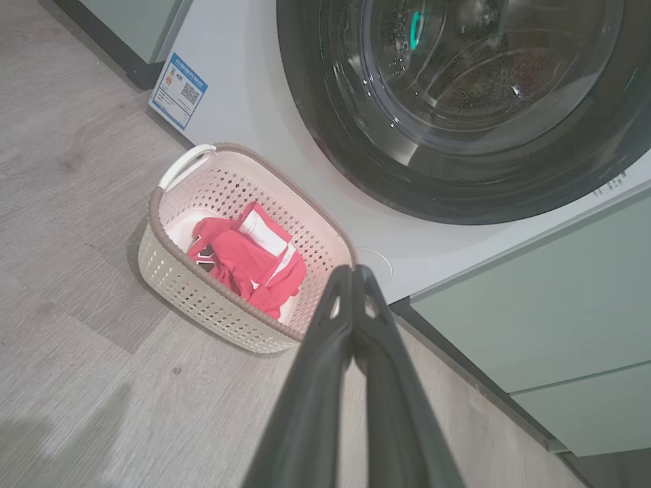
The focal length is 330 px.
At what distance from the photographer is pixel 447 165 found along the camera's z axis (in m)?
0.489

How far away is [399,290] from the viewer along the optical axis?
71.7 centimetres

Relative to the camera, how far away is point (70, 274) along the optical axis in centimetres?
46.2

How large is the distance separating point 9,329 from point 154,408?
0.186 metres

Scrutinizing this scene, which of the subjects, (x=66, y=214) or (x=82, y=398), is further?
(x=66, y=214)

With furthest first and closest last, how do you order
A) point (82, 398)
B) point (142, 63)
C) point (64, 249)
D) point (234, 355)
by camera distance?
1. point (142, 63)
2. point (234, 355)
3. point (64, 249)
4. point (82, 398)

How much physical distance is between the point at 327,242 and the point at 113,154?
15.15 inches

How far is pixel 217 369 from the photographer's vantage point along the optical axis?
1.691ft

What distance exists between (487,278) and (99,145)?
2.401ft

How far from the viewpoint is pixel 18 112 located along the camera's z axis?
0.527m

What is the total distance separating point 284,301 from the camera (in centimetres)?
57.5

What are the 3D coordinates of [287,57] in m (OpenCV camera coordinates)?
(-0.051, -0.255, 0.467)

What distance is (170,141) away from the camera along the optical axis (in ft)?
2.210

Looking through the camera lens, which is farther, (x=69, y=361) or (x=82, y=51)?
(x=82, y=51)

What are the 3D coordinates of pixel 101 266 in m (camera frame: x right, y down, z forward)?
(-0.311, 0.032, 0.491)

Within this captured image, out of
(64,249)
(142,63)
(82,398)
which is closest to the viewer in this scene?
(82,398)

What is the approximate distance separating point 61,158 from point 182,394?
15.59 inches

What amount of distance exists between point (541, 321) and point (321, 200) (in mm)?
530

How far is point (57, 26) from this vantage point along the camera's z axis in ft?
2.124

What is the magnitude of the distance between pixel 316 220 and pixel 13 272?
16.26 inches

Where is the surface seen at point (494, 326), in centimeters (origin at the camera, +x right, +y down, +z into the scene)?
(38.3, 18.7, 70.8)

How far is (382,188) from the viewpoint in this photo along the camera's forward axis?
0.522 metres

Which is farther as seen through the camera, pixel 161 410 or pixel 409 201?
pixel 409 201
